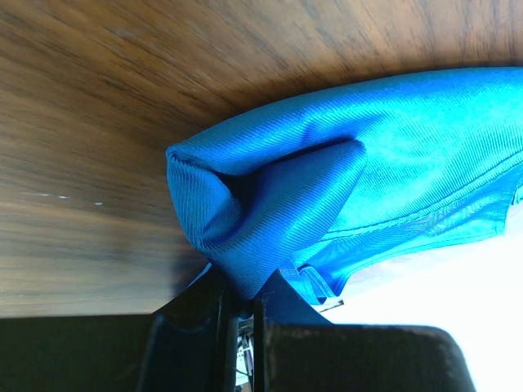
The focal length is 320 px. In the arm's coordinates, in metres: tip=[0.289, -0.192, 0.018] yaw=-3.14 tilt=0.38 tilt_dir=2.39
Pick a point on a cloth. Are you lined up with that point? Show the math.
Cloth: at (319, 185)
Where the gripper would land: (244, 235)
Error right in the image ~ 0.018 m
Error up in the image ~ 0.072 m
Image right, in the arm's axes = (cos(yaw), sin(yaw)) = (cos(-3.14), sin(-3.14)) = (-1.000, -0.002)
Image up, in the arm's axes = (-sin(yaw), cos(yaw)) = (0.002, -1.000)
Move = error right * image right + error up * image up = 0.018 * (-1.000, -0.002) + 0.072 * (0.002, -1.000) = (-0.018, -0.072) m
New position = tip + move = (0.289, -0.192) + (-0.018, -0.072) = (0.271, -0.264) m
Distance to move = sqrt((-0.018)**2 + (-0.072)**2) = 0.074 m
Lined up (within 0.02 m)? 0.074 >= 0.02, so no
